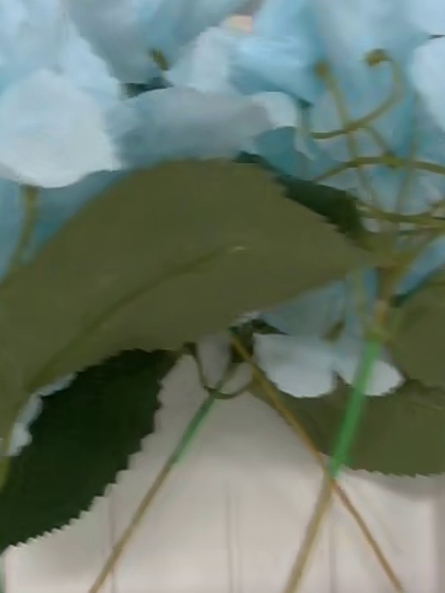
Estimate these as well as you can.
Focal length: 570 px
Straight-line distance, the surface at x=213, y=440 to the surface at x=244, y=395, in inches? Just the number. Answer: 1.1
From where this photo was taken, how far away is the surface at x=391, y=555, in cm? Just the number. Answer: 26.8
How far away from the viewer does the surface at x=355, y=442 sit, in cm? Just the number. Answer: 27.2
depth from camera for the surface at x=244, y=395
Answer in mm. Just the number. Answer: 279
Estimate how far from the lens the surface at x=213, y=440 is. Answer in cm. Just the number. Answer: 27.3
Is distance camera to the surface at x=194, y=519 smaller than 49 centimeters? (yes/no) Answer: Yes
